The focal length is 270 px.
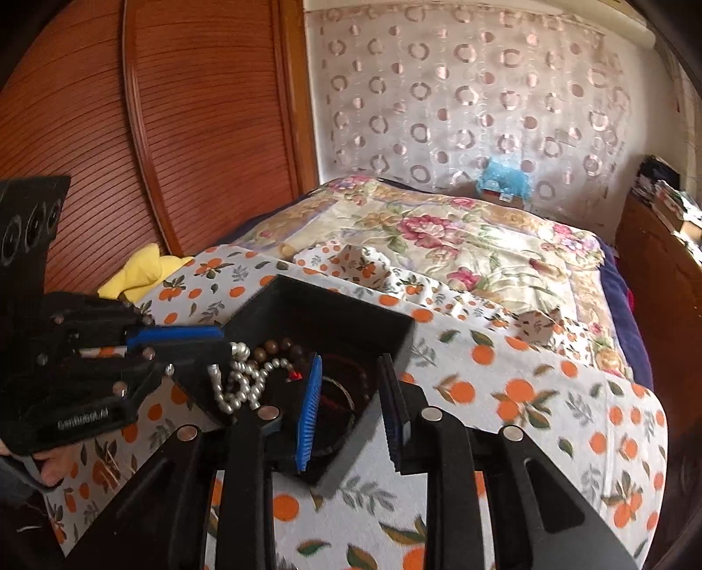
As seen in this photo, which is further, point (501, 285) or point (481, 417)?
point (501, 285)

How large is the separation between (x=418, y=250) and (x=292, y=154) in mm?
782

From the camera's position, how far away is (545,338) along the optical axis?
17.93 inches

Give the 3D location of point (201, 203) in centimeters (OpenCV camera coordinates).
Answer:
(-53.5, -33.3, 83.3)

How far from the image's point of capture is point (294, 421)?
75 millimetres

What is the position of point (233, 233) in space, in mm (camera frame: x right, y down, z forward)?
(-446, -239, 950)

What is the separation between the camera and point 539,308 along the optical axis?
607mm

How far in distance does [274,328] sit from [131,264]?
531mm

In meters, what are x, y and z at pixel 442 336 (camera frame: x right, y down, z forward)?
(0.083, 0.036, 0.233)

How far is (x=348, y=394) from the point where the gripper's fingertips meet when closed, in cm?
6.3

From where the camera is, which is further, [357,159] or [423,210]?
[357,159]

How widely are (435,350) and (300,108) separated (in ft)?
6.94

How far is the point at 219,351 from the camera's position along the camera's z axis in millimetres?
132

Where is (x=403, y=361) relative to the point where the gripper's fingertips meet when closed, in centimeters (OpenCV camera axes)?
(3.5, 0.8, 4.6)

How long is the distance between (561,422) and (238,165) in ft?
3.81

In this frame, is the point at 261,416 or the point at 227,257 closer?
the point at 261,416

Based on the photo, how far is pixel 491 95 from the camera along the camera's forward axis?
119.3 cm

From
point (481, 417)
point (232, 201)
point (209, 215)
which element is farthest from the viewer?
point (232, 201)

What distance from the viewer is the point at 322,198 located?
3.810 feet

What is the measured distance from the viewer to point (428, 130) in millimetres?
1562

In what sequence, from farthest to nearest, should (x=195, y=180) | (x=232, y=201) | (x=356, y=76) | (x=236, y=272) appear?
1. (x=356, y=76)
2. (x=232, y=201)
3. (x=195, y=180)
4. (x=236, y=272)

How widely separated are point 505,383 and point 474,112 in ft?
6.07

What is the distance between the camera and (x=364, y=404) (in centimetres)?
17.7

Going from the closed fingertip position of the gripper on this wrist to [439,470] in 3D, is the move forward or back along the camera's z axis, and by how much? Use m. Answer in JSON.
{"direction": "back", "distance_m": 0.075}

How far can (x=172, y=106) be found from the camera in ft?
1.86

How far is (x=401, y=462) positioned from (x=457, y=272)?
2.497 feet

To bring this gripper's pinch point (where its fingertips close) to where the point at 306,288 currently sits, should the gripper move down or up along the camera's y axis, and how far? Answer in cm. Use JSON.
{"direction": "up", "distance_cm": 4.2}
